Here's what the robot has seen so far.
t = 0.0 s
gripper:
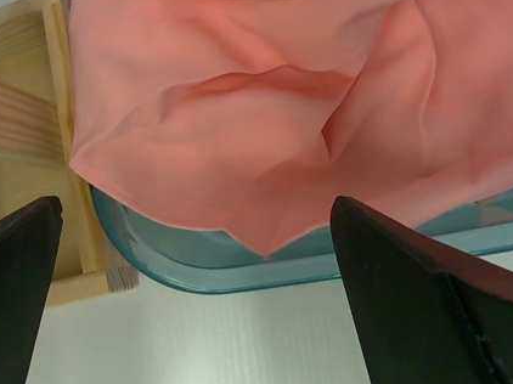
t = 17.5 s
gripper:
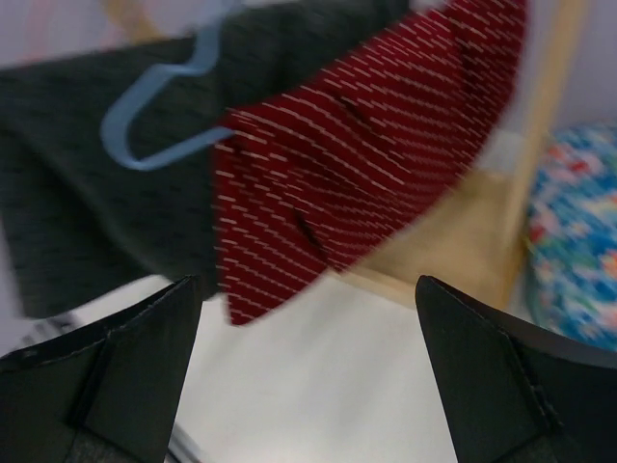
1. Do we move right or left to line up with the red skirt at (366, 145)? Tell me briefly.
Confirmed: right.
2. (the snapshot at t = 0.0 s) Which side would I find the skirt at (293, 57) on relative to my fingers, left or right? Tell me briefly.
Hmm, right.
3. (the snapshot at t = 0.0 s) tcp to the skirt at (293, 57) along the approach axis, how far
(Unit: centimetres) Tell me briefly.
Estimated 14.9 cm.
